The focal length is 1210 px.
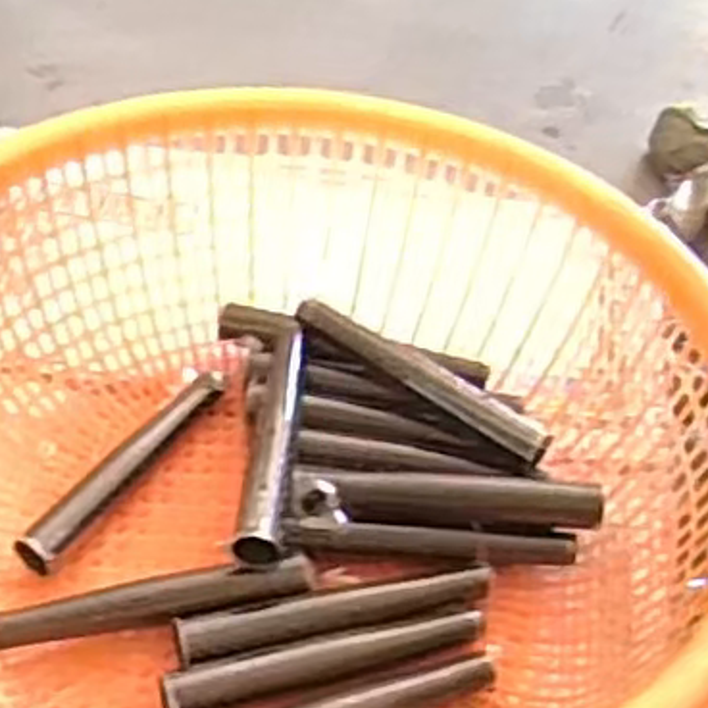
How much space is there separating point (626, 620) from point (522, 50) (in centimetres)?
103.0

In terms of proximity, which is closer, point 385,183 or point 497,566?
point 497,566

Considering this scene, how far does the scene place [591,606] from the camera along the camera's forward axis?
57.1 cm

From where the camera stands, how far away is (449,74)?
143.1cm

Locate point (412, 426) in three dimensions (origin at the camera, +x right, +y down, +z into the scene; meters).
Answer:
(0.030, 0.038, 0.629)

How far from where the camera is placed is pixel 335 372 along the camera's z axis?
64.6 centimetres

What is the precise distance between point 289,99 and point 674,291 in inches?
8.60

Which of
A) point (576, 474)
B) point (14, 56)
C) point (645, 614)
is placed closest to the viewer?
point (645, 614)

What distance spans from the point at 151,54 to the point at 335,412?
0.891 metres

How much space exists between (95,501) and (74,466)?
47mm

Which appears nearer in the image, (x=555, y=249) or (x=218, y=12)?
(x=555, y=249)

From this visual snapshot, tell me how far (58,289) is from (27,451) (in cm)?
8.8

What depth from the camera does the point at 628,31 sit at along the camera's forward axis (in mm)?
1510

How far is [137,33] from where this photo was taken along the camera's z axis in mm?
1447

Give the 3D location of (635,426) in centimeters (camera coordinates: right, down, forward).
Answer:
(13.6, 3.6, 59.0)

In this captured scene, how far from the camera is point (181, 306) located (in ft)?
2.218

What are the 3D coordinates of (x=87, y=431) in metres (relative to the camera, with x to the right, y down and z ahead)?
(-0.140, 0.041, 0.626)

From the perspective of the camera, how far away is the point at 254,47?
4.714ft

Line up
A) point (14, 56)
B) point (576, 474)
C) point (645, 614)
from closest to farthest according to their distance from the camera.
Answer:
point (645, 614)
point (576, 474)
point (14, 56)

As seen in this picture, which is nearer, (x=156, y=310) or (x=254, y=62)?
(x=156, y=310)

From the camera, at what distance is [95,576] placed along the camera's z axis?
22.23 inches

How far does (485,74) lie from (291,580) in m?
0.993

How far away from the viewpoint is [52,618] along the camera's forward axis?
1.691 feet
